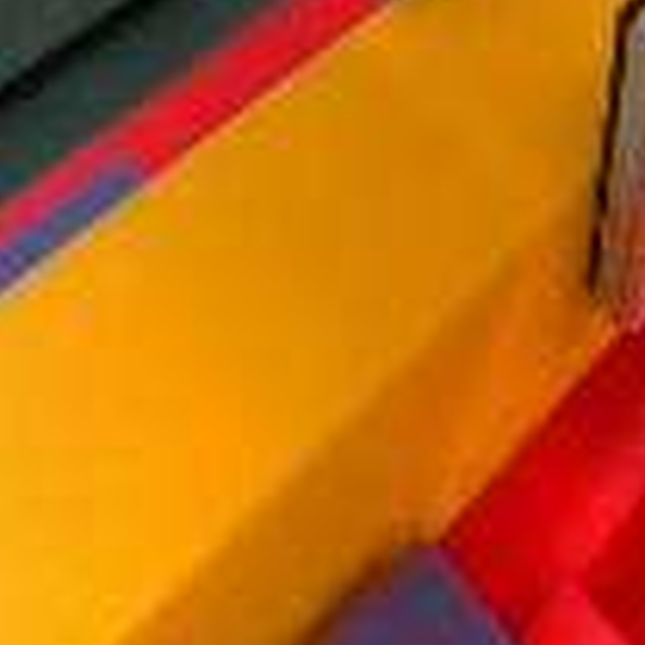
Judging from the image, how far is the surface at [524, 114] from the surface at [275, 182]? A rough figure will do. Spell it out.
three centimetres

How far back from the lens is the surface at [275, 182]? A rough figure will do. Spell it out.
twelve centimetres

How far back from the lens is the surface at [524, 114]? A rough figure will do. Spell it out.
thirteen centimetres

